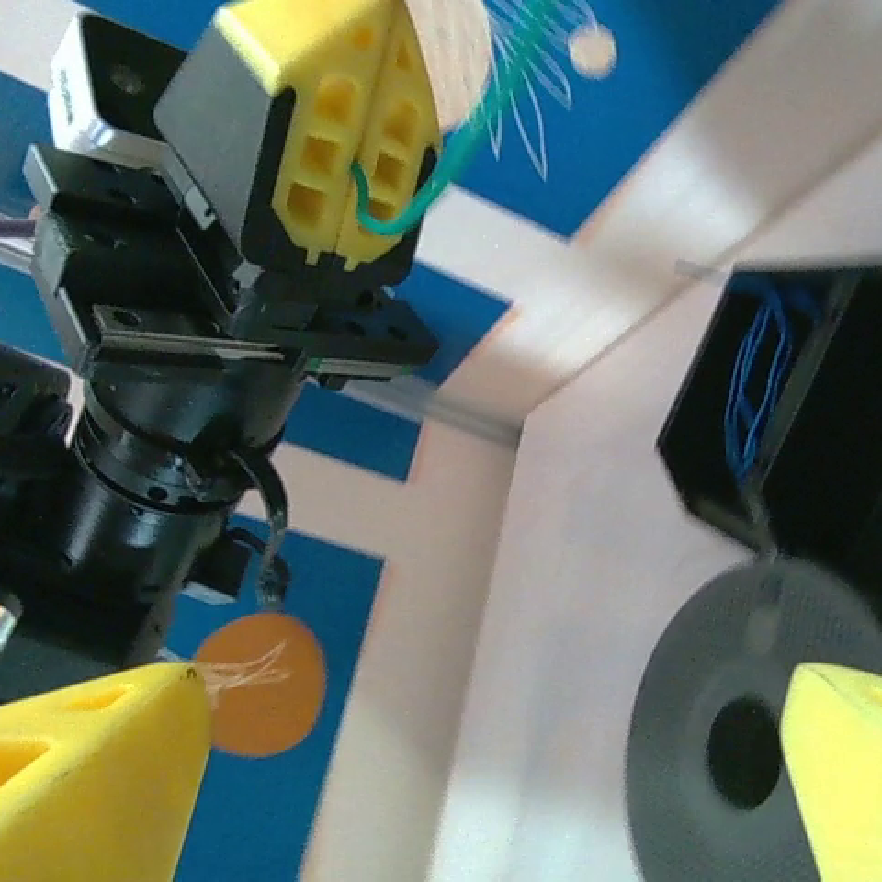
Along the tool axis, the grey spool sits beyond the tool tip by 184 millimetres.
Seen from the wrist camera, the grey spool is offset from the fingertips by 112 millimetres right.
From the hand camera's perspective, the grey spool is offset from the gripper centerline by 259 millimetres down.
